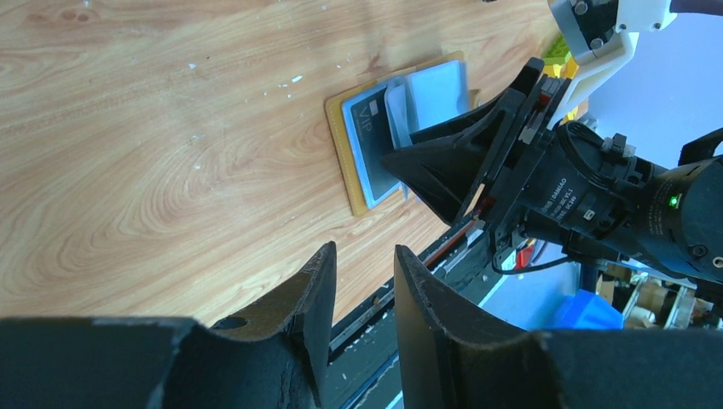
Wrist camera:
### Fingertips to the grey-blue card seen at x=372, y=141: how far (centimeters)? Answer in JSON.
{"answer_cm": 17.2}

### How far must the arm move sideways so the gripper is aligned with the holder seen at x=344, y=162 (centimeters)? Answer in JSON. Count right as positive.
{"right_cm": -1.8}

